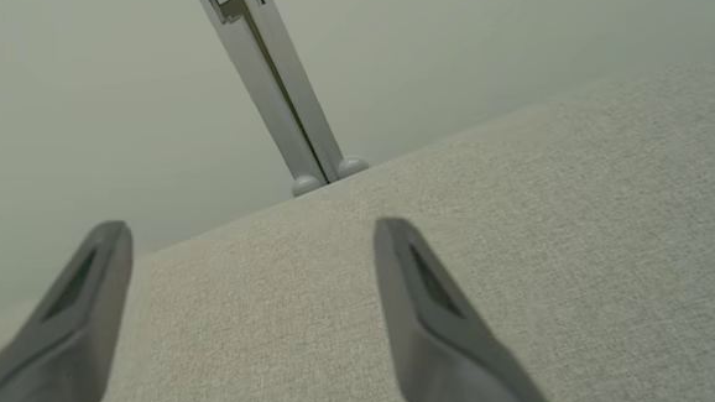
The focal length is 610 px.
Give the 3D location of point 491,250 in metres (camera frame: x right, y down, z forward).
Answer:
(0.073, 0.028, 0.365)

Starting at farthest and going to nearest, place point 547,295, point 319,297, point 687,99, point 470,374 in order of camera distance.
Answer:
1. point 687,99
2. point 319,297
3. point 547,295
4. point 470,374

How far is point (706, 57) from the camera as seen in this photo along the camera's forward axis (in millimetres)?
474

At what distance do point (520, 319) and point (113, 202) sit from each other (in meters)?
0.651

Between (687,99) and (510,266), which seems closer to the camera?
(510,266)

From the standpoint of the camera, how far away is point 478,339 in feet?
0.290

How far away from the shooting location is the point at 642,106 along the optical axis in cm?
44.2

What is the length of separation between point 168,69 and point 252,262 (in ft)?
1.259

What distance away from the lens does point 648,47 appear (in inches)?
30.08

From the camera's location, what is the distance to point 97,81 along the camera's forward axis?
0.726 m

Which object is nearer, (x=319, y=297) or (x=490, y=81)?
(x=319, y=297)

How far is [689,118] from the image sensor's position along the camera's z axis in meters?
0.411

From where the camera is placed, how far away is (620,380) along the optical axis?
27.6 cm

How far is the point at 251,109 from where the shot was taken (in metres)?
0.769

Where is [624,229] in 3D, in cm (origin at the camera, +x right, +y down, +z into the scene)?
(13.4, 1.4, 34.6)

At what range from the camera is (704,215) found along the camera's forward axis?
1.104 feet

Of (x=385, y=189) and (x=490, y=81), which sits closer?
(x=385, y=189)

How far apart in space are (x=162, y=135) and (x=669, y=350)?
63.9 centimetres

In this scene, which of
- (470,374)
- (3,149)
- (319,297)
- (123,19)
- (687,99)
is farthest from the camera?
(3,149)

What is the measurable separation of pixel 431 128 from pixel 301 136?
0.533 ft

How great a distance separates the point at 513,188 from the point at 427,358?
13.08 inches

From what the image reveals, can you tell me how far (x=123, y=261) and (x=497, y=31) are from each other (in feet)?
2.309

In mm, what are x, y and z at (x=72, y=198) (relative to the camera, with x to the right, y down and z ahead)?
(-400, -2, 807)
